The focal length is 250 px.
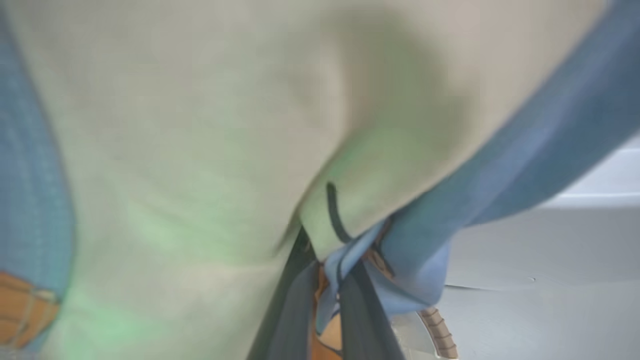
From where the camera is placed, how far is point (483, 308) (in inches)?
12.89

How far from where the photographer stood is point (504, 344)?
313 mm

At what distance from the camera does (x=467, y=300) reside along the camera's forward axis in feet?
1.071
